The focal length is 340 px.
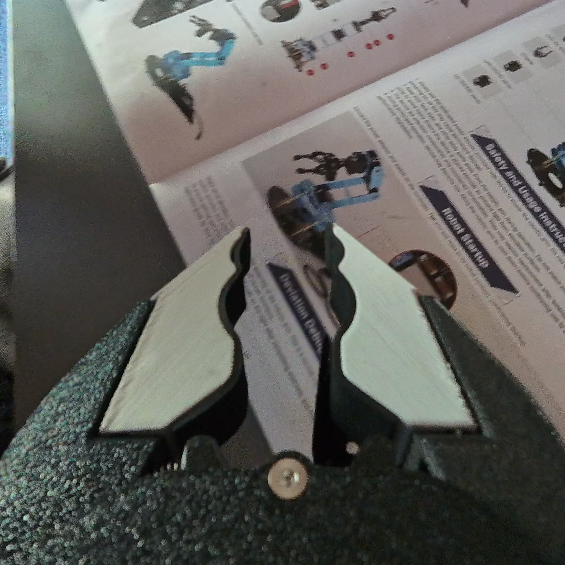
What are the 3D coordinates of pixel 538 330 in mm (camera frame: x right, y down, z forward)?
(117, 21, 152)

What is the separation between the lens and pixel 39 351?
0.537 feet

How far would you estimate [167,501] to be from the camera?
52 mm

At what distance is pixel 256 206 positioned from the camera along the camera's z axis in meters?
0.17

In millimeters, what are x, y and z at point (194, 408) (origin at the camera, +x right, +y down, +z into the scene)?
(-17, 24, 68)

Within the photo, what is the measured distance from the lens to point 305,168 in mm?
177

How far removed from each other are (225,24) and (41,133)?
127 mm

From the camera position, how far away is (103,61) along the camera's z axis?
7.92 inches

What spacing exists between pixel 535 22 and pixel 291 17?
0.15m

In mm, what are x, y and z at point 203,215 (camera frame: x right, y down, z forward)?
(-41, -36, 174)

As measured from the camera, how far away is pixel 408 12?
0.19m

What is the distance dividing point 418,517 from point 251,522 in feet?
0.08

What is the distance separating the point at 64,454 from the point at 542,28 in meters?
0.30

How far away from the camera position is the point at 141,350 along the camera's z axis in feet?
0.26

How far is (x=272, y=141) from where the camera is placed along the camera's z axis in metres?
0.18

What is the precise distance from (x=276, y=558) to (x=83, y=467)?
3.6 cm

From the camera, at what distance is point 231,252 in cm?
11.3
